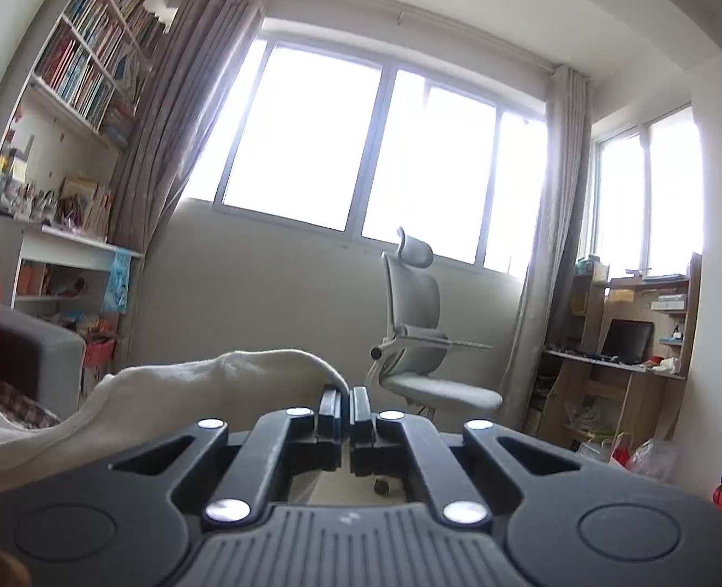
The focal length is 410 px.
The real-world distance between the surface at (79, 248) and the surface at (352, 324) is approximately 64 in.
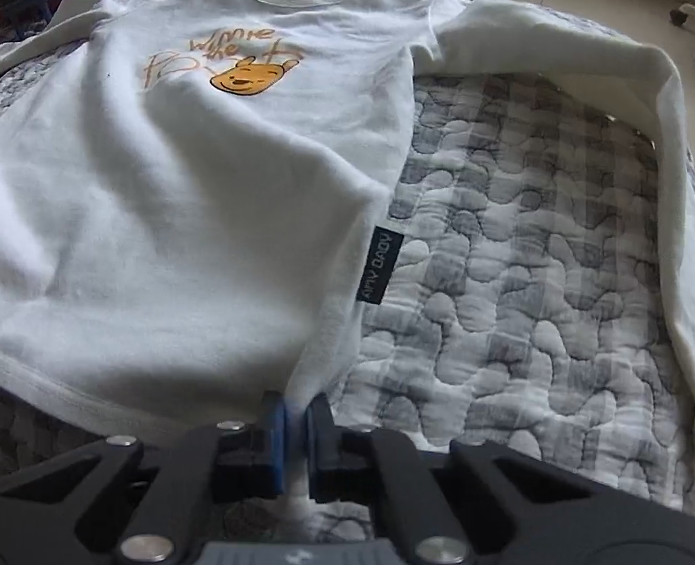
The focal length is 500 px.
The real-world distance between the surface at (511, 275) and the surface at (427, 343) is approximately 2 in.
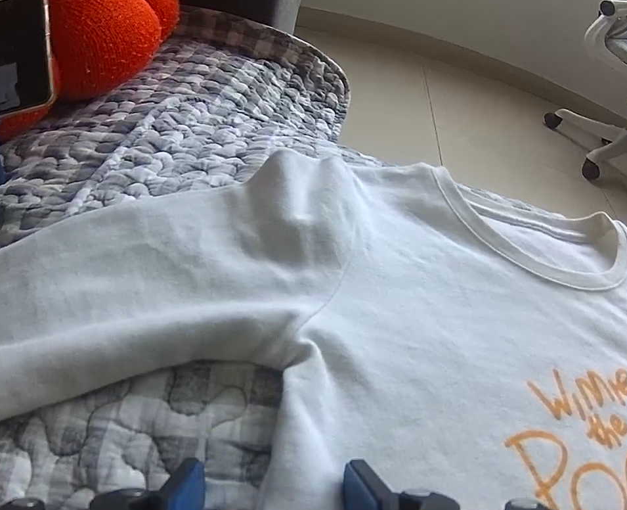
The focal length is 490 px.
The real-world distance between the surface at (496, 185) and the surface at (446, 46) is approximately 39 in.
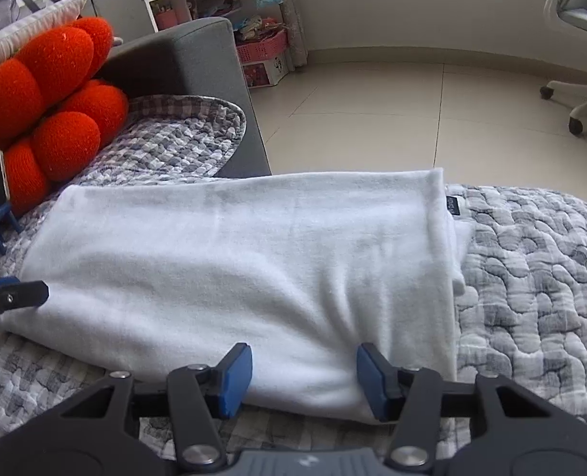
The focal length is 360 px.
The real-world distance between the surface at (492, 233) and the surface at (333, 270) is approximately 5 in.
